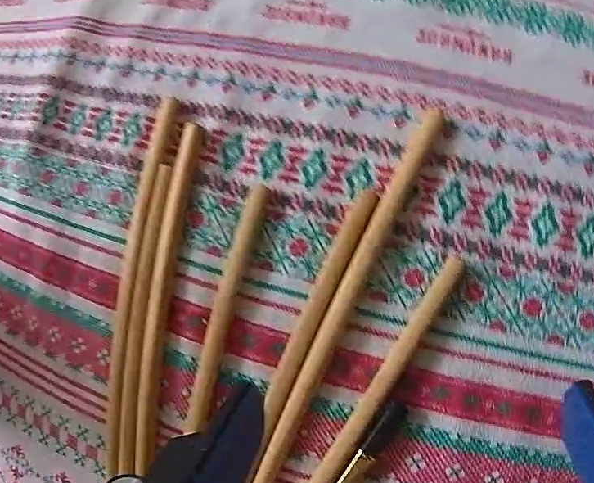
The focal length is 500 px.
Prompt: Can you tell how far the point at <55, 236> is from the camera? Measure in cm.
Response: 21.0 centimetres.

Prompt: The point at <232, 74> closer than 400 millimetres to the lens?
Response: Yes.

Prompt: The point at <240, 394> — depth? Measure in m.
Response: 0.101 metres.

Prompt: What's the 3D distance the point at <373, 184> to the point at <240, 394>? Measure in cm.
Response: 10.7 centimetres.

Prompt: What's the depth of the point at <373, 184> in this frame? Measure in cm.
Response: 18.5 centimetres.

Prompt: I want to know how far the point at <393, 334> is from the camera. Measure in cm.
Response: 17.0 centimetres.

